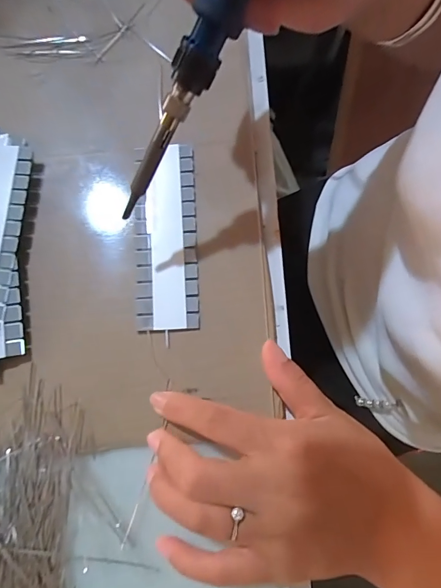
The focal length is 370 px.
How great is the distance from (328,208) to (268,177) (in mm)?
150

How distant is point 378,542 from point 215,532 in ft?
0.256

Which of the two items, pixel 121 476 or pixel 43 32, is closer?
pixel 121 476

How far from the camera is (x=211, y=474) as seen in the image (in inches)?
6.72

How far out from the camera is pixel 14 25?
0.279 meters

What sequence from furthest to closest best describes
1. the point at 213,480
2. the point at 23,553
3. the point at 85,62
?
the point at 85,62, the point at 23,553, the point at 213,480

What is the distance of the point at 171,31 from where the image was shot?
0.899ft

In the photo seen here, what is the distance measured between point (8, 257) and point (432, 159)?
0.873ft

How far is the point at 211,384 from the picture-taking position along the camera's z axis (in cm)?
22.2

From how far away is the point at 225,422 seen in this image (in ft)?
0.624

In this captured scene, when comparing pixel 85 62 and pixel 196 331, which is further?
pixel 85 62

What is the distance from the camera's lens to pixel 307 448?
0.182 metres

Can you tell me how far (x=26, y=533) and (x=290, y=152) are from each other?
1.076 meters

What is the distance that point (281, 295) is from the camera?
0.243 m

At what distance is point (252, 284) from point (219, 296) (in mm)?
23

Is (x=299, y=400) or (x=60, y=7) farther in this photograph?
(x=60, y=7)

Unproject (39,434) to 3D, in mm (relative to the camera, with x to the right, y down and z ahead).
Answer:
(-108, 84, 214)

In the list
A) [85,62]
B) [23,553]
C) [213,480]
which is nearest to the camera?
[213,480]

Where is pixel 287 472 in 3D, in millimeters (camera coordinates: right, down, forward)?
(32, 86, 175)

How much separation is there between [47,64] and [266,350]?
0.851ft

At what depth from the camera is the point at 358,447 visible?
0.630ft

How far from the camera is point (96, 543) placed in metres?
0.199

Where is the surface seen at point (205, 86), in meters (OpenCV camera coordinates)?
(-0.007, -0.095, 0.171)
